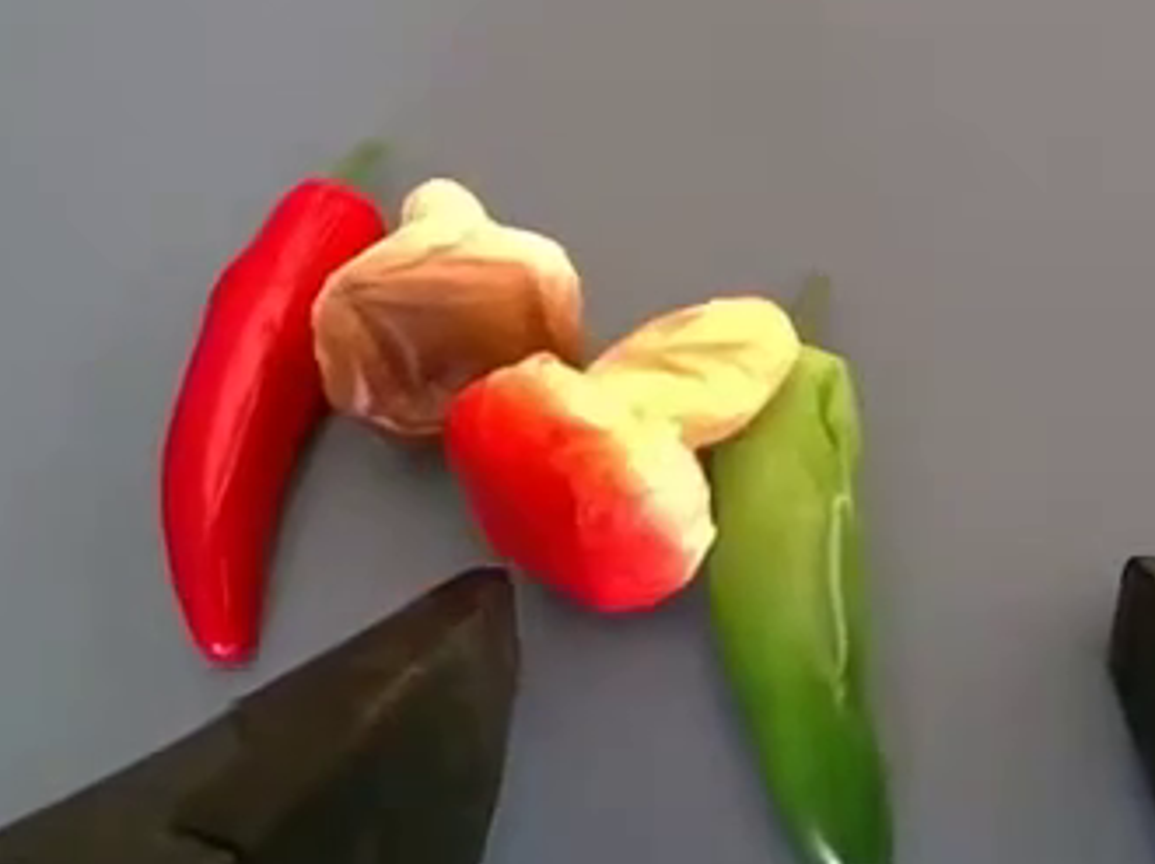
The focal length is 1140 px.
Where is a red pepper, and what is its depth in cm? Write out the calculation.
Position in the image: (246, 407)
Edge pixels: (186, 620), (321, 179)
Size in pixels = sqrt((321 - 186)^2 + (620 - 179)^2) = 461 px
True size ≈ 4.8 cm
Depth = focal length * true size / size in pixels = 1140 * 4.8 / 461 = 11.9 cm
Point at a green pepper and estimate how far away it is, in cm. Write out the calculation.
Position in the image: (785, 571)
Edge pixels: (720, 633), (870, 622)
Size in pixels = sqrt((870 - 720)^2 + (633 - 622)^2) = 150 px
True size ≈ 1.4 cm
Depth = focal length * true size / size in pixels = 1140 * 1.4 / 150 = 10.6 cm
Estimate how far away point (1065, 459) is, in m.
0.119
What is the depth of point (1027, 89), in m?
0.143
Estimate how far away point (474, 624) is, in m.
0.089
